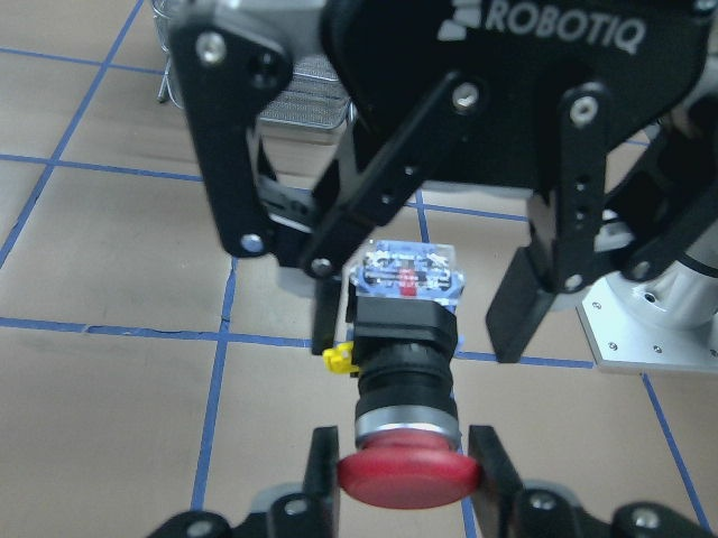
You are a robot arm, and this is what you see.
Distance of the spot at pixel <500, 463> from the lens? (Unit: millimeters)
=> Its depth is about 132 millimeters.
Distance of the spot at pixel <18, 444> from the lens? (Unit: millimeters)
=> Its depth is about 435 millimeters.
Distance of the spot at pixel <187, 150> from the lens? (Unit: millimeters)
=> Its depth is about 708 millimeters.
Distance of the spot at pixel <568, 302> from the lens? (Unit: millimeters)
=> Its depth is about 152 millimeters.
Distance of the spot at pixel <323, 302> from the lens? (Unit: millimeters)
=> Its depth is about 151 millimeters.
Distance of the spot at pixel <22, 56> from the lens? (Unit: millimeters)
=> Its depth is about 767 millimeters.
